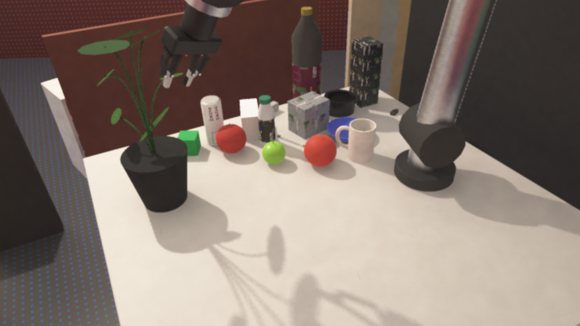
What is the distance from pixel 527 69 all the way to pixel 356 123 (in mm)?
482

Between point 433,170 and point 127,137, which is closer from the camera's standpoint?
point 433,170

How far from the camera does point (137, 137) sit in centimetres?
159.0

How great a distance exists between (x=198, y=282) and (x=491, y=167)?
29.99 inches

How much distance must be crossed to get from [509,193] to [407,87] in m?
0.691

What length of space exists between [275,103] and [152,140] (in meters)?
0.504

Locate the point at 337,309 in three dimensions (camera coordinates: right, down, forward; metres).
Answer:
(0.084, 0.258, 0.748)

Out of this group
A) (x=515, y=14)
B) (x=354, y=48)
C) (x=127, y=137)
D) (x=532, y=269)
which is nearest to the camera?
(x=532, y=269)

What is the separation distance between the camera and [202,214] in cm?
96.3

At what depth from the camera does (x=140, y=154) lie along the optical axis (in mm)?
934

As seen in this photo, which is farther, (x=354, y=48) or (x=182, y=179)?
(x=354, y=48)

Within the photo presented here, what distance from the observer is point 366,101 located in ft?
4.421

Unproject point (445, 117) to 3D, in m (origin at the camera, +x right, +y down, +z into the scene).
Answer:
(0.336, -0.097, 0.922)

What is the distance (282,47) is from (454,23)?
3.115 ft

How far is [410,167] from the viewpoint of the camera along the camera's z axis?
3.363 ft

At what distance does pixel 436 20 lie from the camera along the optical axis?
1.362 meters

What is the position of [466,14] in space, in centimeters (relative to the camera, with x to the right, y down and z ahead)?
(33.2, -28.0, 80.3)

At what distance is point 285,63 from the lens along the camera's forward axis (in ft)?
5.673

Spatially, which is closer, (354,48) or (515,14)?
(515,14)

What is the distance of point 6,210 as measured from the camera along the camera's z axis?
183.8 cm

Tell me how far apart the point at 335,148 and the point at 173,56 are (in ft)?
1.541

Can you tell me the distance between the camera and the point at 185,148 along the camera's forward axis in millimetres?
948

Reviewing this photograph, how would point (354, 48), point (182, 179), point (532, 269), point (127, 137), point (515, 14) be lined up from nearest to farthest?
point (532, 269)
point (182, 179)
point (515, 14)
point (354, 48)
point (127, 137)
